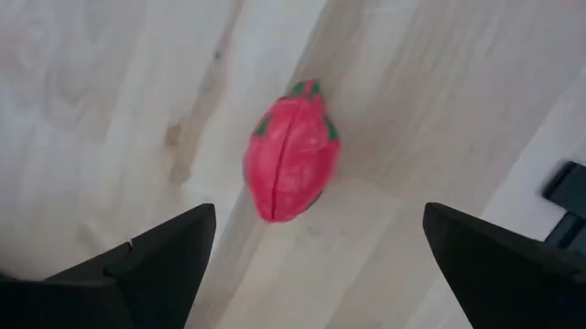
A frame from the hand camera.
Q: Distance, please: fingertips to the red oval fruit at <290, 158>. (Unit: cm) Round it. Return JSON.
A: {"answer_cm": 4}
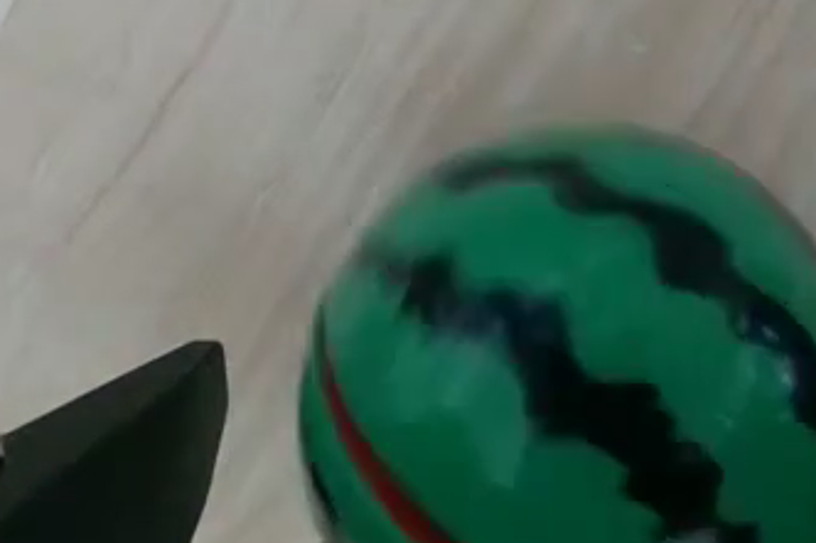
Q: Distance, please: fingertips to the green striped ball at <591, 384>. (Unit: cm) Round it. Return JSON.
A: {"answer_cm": 4}
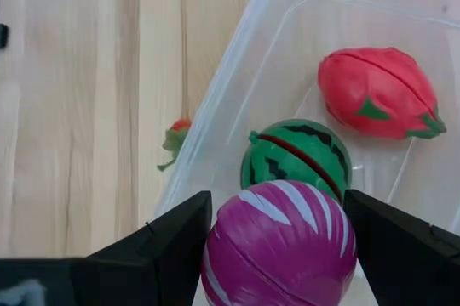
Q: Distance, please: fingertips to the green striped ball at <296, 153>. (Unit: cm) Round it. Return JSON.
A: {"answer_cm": 3}
